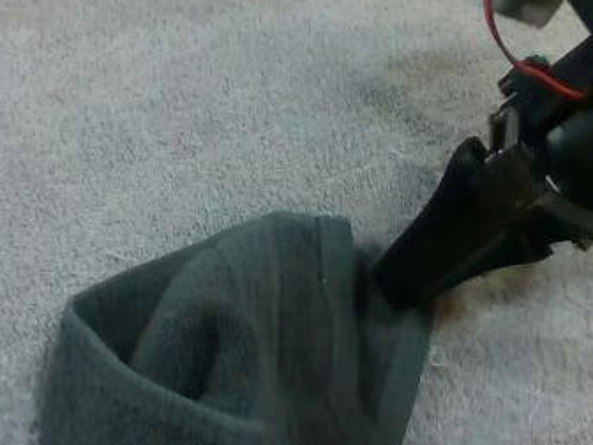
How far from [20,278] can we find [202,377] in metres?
0.076

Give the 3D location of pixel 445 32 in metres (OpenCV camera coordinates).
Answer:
(0.071, -0.090, 0.519)

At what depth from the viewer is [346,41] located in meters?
0.501

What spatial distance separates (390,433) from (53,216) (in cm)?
14.8

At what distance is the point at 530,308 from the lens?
0.449 metres

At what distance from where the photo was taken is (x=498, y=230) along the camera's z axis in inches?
14.39

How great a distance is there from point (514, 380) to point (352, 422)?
0.087m

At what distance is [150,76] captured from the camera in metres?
0.460

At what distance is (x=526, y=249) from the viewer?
1.228 ft

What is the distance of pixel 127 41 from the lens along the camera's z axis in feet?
1.530

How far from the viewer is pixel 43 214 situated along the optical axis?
1.341 feet

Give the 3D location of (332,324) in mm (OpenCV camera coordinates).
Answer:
(13, 37, 396)

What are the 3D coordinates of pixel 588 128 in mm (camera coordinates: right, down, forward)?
(95, -31, 350)

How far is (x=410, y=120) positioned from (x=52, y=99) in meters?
0.152

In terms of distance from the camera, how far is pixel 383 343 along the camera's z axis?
40.5cm

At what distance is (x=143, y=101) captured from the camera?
452mm

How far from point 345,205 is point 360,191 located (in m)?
0.011

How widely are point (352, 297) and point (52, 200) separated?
11.7cm
